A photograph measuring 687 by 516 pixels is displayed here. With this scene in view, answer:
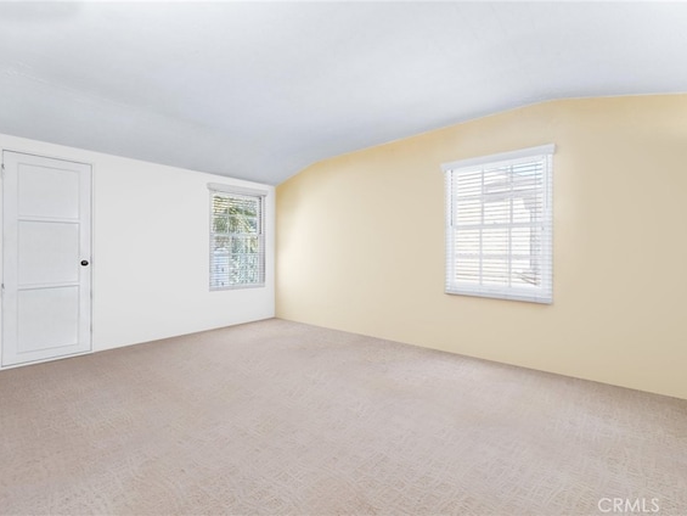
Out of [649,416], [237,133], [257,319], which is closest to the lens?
[649,416]

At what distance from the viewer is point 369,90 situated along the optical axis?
3.03 meters

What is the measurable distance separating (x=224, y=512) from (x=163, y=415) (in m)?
1.15

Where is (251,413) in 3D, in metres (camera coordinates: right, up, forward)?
(-0.66, -1.10, 2.49)

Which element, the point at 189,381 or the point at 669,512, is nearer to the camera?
the point at 669,512

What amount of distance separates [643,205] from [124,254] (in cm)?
516

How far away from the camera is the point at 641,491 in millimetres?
1780

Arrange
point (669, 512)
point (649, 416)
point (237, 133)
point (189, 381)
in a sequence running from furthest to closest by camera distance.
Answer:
point (237, 133), point (189, 381), point (649, 416), point (669, 512)

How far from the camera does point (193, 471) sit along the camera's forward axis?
5.97ft

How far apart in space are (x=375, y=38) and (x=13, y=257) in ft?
12.6

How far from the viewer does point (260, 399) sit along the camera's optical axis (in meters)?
2.73

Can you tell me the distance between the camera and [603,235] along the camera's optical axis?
3162 mm

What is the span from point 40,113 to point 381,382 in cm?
386

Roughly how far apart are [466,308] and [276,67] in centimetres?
300

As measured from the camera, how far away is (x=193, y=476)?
1.78 meters

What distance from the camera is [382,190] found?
4595 mm

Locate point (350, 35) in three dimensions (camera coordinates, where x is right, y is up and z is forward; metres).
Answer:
(0.04, 1.41, 2.26)

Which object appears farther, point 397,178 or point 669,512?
point 397,178

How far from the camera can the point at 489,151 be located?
3.76 metres

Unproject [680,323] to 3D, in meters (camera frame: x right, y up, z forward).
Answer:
(2.60, -0.50, 2.88)

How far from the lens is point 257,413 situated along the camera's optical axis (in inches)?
98.3

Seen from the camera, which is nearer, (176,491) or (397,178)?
(176,491)

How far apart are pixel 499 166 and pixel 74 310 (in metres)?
4.78
